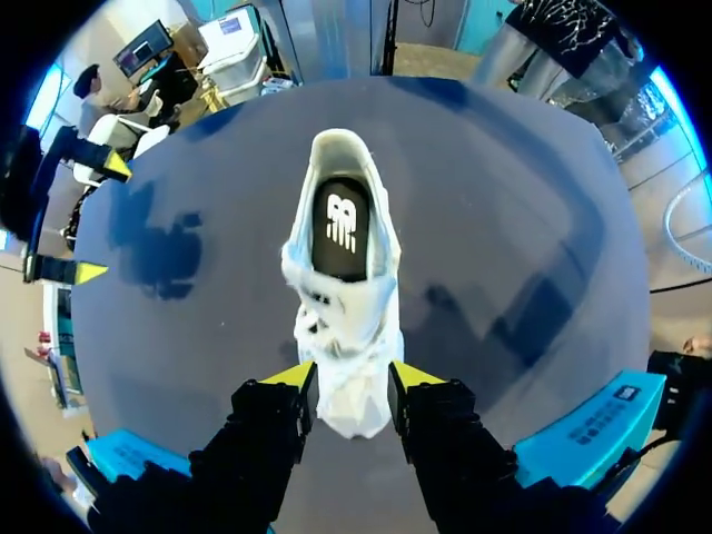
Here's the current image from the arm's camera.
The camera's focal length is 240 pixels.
Question: Say whether the surface at (328, 428) is located less than 17 centimeters from the camera that shot this.
Answer: No.

Question: Need to know the nearer one: the surface at (356, 339) or the black insole at (337, 264).
Answer: The surface at (356, 339) and the black insole at (337, 264) differ in depth, and the closer of them is the surface at (356, 339).

Question: What's the depth to the surface at (541, 365)?
Answer: The surface at (541, 365) appears at a camera distance of 23.5 centimeters.

Question: Quick one: depth of the surface at (535, 323)?
Answer: The depth of the surface at (535, 323) is 24.6 centimeters.

Question: Would the surface at (520, 344) be more than 10 centimeters from the camera in this shot?
Answer: Yes.

Question: camera to the surface at (234, 171) distance pls
Answer: The distance from the camera to the surface at (234, 171) comes out to 29.9 centimeters.

Question: So how far away from us is the surface at (282, 305) in this picture?
Answer: The depth of the surface at (282, 305) is 26.6 centimeters.

